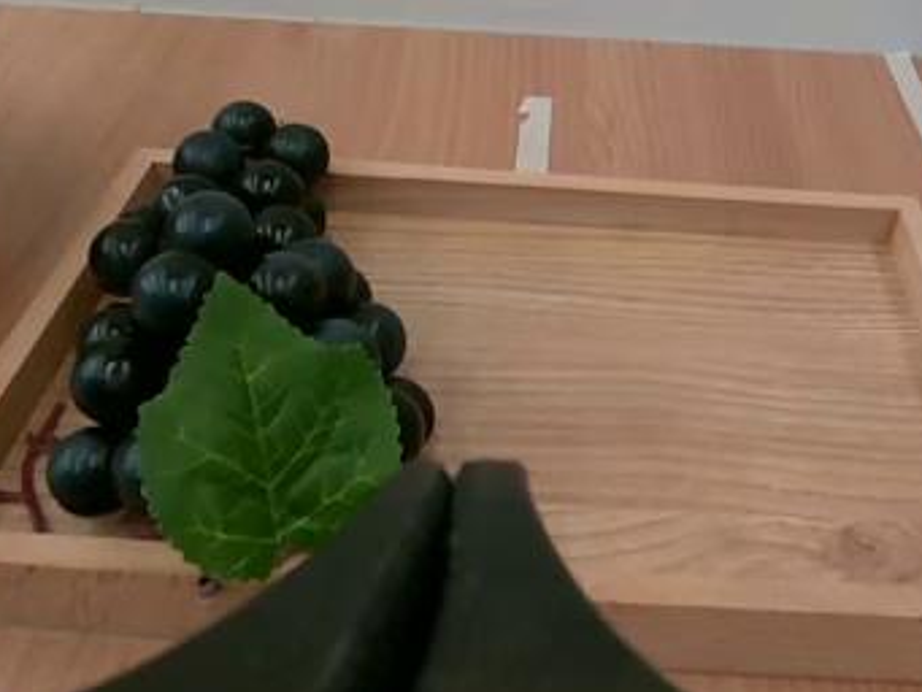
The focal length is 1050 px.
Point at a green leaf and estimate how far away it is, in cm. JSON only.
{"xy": [269, 439], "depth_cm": 22.0}
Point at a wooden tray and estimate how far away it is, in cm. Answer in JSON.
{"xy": [739, 385], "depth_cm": 29.7}
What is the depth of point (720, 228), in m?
0.350
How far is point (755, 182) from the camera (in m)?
0.397
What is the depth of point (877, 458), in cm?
27.9
